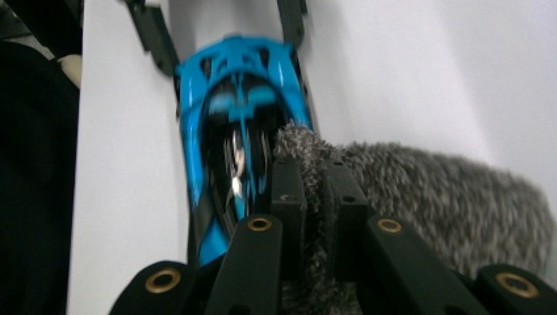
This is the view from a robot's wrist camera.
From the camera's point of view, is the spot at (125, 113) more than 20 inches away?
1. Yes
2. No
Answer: 2
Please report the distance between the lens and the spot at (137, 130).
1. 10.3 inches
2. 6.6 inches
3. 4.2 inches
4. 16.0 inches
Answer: 2
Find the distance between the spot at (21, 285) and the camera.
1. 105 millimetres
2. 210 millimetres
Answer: 2
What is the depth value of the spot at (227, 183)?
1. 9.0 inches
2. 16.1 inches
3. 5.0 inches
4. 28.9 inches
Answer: 3
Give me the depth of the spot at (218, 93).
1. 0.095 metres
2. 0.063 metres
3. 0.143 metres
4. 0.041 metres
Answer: 3
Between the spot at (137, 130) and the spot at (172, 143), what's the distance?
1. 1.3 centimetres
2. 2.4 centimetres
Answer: 2
